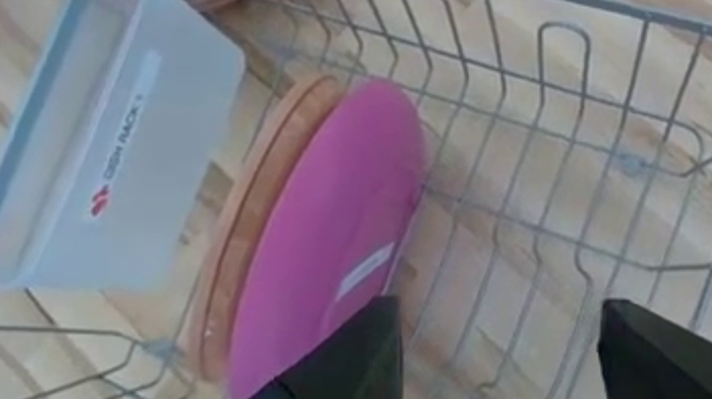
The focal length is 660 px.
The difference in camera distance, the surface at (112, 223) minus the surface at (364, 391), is 33.4 centimetres.
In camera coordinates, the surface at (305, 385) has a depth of 7.4 centimetres.
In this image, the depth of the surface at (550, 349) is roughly 40.9 centimetres.
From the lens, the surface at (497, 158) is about 44.5 centimetres away.
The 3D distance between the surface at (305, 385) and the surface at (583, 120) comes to 39.6 centimetres.
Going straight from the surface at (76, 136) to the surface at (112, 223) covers 5.3 centimetres.
